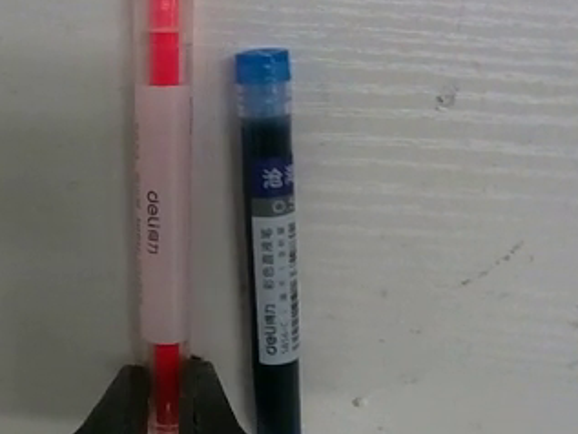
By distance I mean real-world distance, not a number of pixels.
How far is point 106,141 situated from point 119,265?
2.4cm

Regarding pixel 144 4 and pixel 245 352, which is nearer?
pixel 144 4

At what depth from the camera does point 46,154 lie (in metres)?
0.129

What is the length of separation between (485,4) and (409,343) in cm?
6.4

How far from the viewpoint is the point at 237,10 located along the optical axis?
125 mm

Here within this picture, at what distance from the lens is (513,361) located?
15.2 centimetres

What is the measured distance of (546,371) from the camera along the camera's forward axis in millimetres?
153

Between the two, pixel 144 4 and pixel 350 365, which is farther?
pixel 350 365

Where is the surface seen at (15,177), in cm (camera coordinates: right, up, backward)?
(-5.1, 0.7, -12.9)

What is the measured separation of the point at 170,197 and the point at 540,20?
7.0 centimetres

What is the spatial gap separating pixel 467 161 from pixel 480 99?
0.011 m

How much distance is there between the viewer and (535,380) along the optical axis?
153 millimetres

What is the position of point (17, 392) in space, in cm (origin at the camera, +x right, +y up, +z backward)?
(-5.7, -3.7, -14.4)

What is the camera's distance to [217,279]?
0.139 metres

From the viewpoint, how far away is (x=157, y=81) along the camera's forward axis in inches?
4.90

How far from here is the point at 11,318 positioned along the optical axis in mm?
138

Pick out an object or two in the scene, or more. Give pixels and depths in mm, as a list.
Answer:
- red pen (161, 154): 127 mm
- short blue pen (276, 245): 133 mm
